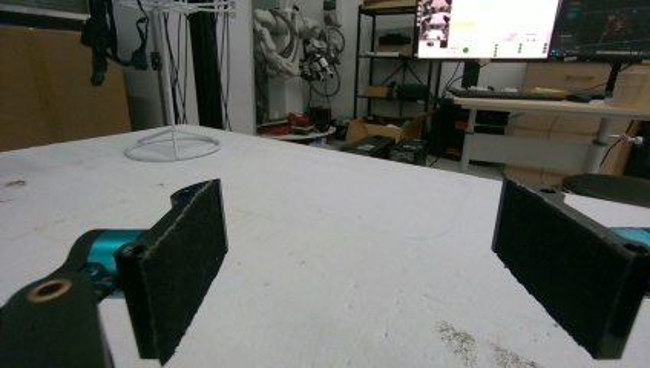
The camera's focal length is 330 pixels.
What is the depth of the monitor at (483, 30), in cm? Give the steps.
Real size ≈ 58.2 cm
Endpoints: (416, 30), (552, 30)
Size in pixels = 552 - 416 = 136 px
Distance from the camera = focal length × real size / size in pixels = 330 × 58.2 / 136 = 141.2 cm
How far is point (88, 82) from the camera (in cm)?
172.3
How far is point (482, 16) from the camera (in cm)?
149.7
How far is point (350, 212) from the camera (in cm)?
31.5
